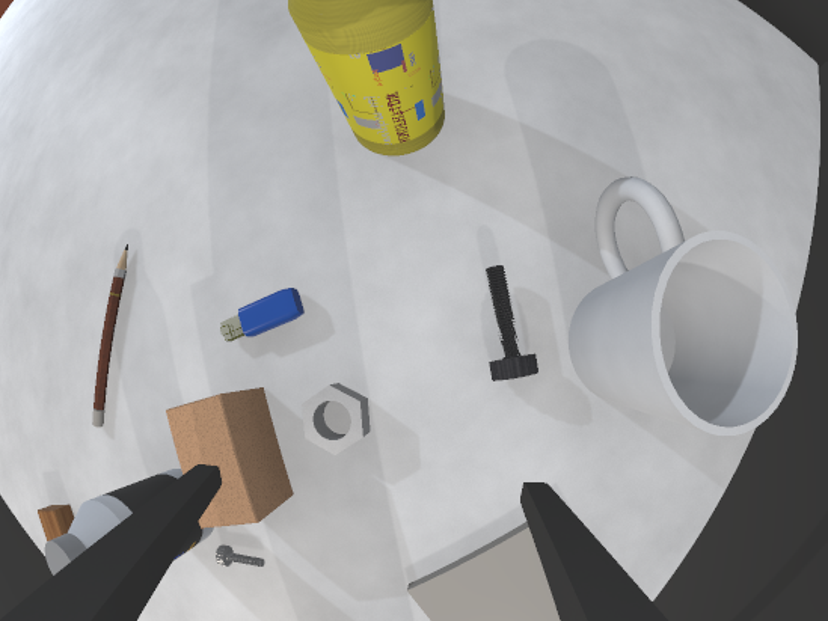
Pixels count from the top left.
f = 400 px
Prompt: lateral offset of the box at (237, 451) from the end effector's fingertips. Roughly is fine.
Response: 73 mm left.

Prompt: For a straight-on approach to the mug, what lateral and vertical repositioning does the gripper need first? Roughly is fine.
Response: 155 mm right, 34 mm up.

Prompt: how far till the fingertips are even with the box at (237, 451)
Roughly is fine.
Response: 71 mm.

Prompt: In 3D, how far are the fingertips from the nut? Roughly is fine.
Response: 114 mm.

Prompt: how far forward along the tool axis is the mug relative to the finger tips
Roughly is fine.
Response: 72 mm.

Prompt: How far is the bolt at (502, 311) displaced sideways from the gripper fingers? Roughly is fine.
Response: 57 mm right.

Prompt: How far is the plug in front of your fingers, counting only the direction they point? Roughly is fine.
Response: 121 mm.

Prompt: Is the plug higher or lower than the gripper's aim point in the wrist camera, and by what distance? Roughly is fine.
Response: 26 mm up.

